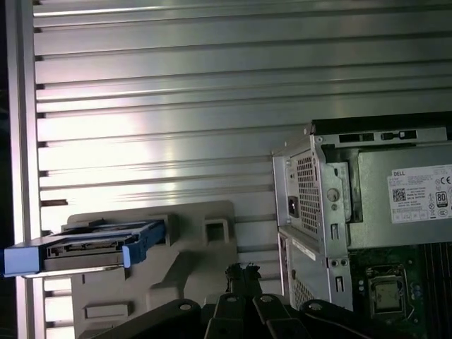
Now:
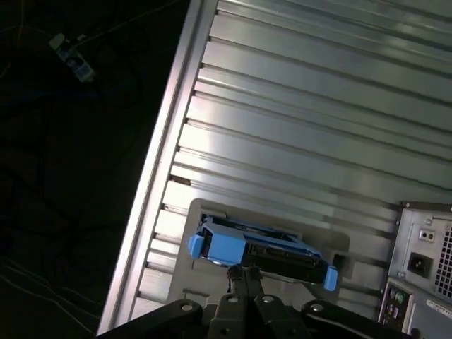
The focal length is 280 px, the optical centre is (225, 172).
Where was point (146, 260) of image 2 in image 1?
[44, 290]
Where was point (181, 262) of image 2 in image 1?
[75, 280]
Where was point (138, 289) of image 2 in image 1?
[45, 319]
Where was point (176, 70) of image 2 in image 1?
[14, 100]
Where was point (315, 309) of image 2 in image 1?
on the gripper
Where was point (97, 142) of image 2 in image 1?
hidden
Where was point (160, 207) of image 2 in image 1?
[42, 235]
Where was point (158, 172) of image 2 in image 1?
[30, 203]
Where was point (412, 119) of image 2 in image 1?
[258, 68]
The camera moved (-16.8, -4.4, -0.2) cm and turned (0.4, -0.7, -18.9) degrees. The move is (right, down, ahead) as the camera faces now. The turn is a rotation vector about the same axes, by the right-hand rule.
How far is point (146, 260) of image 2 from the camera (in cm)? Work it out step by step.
Same point in image 1: (44, 290)
Lens distortion: small
Corrected for the turn = (44, 290) rotated by (-0.4, 0.7, 18.9) degrees = (20, 227)
Disparity in x = 20 - 146 = -126 px
Pixels from centre = 20 - 225 = -205 px
Depth = (focal length * move right - pixels from centre * move ahead) / disparity = (280 * (-16.8) - (-205) * (-0.2)) / (-126) = (-4704 - 41) / (-126) = -4745 / (-126) = 37.7 cm
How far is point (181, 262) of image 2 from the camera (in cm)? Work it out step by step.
Same point in image 1: (75, 280)
Lens distortion: small
Corrected for the turn = (75, 280) rotated by (-0.4, 0.7, 18.9) degrees = (52, 228)
Disparity in x = 52 - 181 = -129 px
Pixels from centre = 52 - 225 = -173 px
Depth = (focal length * move right - pixels from centre * move ahead) / disparity = (280 * (-16.8) - (-173) * (-0.2)) / (-129) = (-4704 - 34.6) / (-129) = -4738.6 / (-129) = 36.7 cm
